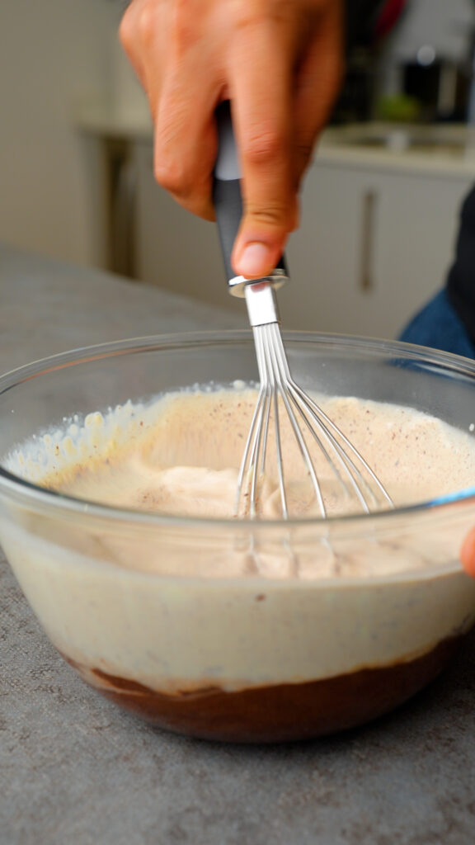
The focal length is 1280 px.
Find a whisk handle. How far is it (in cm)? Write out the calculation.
Pixel: (232, 200)
Opposite edges: (218, 107), (243, 295)
Apparent span = √((243 − 218)² + (295 − 107)²) = 190 px
Actual span ≈ 9.3 cm
Distance = focal length × actual span / apparent span = 1280 × 9.3 / 190 = 62.7 cm
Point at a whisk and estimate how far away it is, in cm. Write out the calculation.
Pixel: (281, 377)
Opposite edges: (217, 110), (322, 516)
Apparent span = √((322 − 217)² + (516 − 110)²) = 419 px
Actual span ≈ 20.4 cm
Distance = focal length × actual span / apparent span = 1280 × 20.4 / 419 = 62.3 cm
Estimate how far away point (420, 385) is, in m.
0.693
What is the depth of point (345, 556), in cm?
49.7
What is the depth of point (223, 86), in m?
0.612
